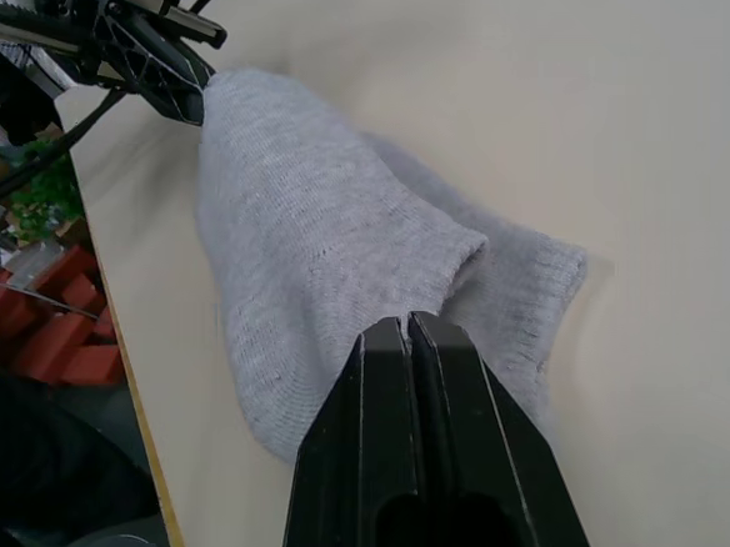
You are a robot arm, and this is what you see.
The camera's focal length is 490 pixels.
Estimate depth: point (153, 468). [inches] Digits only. 7.1
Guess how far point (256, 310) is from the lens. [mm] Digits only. 147
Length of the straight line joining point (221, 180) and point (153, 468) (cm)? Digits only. 11.0
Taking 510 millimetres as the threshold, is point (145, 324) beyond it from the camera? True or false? false
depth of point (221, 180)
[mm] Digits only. 182
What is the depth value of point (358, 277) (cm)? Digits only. 12.8
